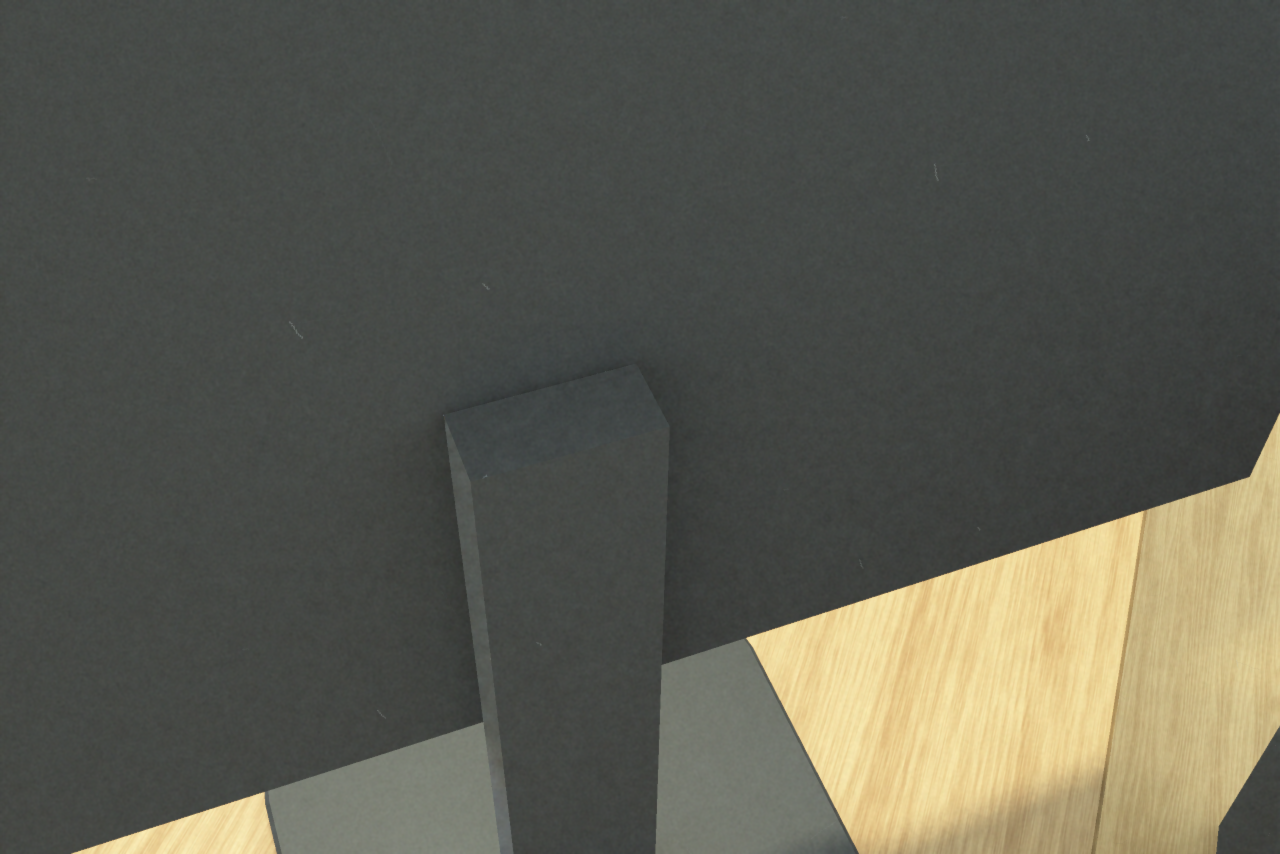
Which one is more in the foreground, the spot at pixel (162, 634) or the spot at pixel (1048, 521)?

Looking at the spot at pixel (162, 634) and the spot at pixel (1048, 521), the camera sits closer to the spot at pixel (162, 634).

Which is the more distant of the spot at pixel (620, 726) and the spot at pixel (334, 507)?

When the spot at pixel (620, 726) and the spot at pixel (334, 507) are compared by camera distance, the farther is the spot at pixel (620, 726).

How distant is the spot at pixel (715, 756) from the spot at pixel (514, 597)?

Measured in 3D, the distance from the spot at pixel (514, 597) to the spot at pixel (715, 756) is 23.8 centimeters.

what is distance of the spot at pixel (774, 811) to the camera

The depth of the spot at pixel (774, 811) is 62.5 centimeters.

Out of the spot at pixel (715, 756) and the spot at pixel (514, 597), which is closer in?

Of the spot at pixel (514, 597) and the spot at pixel (715, 756), the one nearer the lens is the spot at pixel (514, 597).

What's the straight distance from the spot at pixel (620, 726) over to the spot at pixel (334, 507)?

The estimated distance from the spot at pixel (334, 507) to the spot at pixel (620, 726) is 14.1 centimeters.

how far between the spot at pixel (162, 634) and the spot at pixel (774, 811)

The vector from the spot at pixel (162, 634) to the spot at pixel (774, 811) has a length of 29.0 centimeters.

